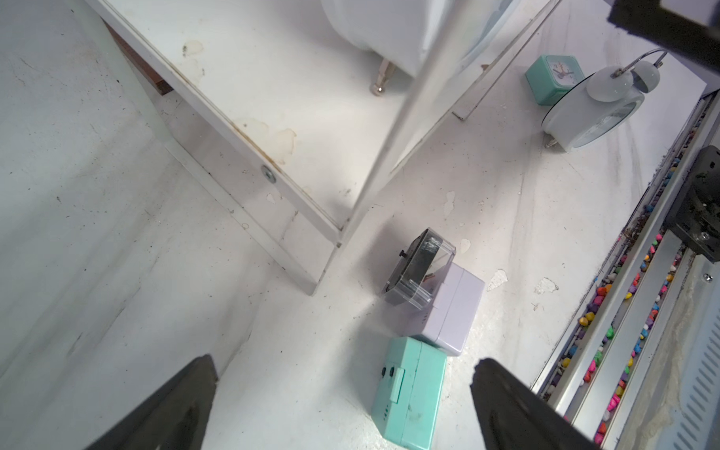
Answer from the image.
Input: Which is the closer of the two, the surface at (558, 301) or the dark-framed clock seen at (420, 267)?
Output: The dark-framed clock seen at (420, 267)
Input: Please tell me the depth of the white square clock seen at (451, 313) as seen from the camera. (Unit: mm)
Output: Approximately 202 mm
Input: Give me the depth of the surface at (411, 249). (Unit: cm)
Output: Approximately 23.1 cm
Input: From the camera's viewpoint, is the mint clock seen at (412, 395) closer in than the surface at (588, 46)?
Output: Yes
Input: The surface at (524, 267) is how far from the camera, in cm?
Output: Approximately 30.4 cm
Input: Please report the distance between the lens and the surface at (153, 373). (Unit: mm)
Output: Approximately 198 mm
